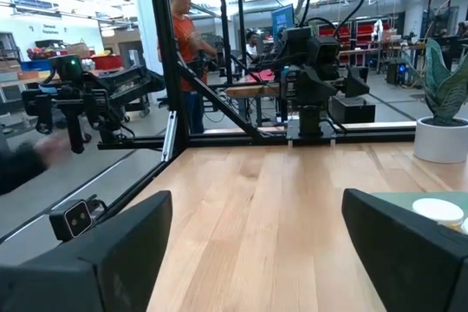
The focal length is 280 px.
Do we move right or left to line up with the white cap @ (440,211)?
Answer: Right.
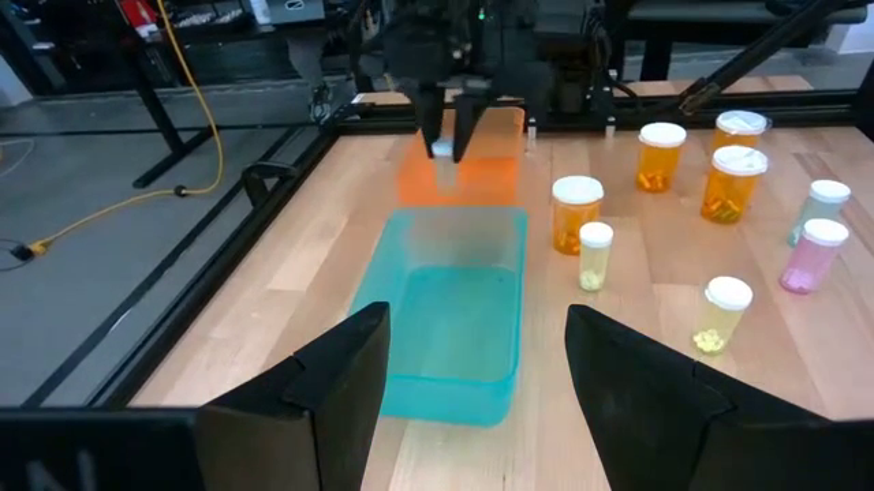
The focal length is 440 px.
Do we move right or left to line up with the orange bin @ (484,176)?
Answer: Right.
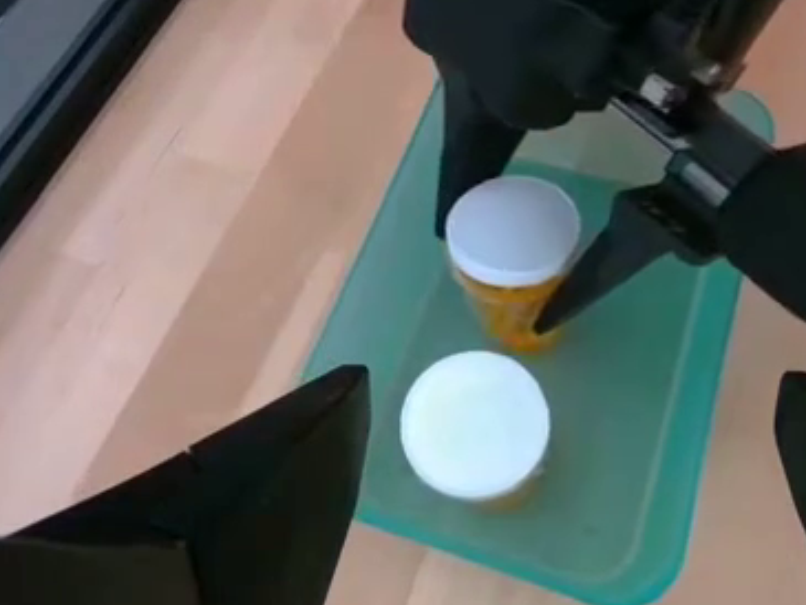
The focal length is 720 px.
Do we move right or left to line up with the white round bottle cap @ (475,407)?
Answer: Left.
